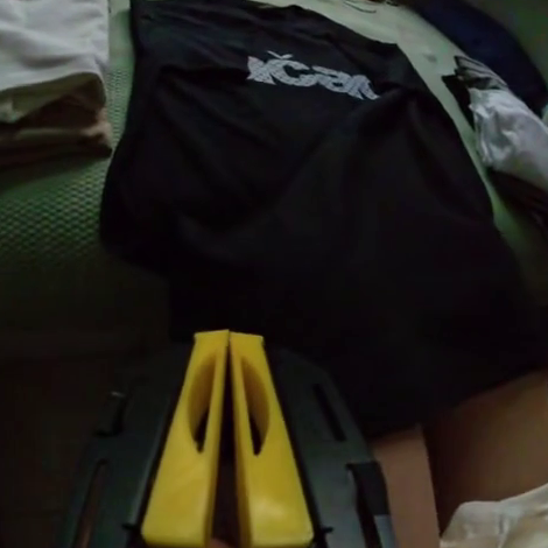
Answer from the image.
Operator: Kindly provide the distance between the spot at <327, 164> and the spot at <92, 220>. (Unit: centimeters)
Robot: Straight line: 31.1 cm.
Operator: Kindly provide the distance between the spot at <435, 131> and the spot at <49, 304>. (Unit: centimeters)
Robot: Straight line: 74.1 cm.
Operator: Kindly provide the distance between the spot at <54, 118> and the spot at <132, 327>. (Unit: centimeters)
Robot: Straight line: 29.3 cm.
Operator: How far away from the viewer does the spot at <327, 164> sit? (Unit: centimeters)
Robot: Roughly 45.4 cm from the viewpoint.
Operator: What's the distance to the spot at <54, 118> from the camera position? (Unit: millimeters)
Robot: 324 mm, roughly.
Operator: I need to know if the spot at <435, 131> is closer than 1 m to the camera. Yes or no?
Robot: yes
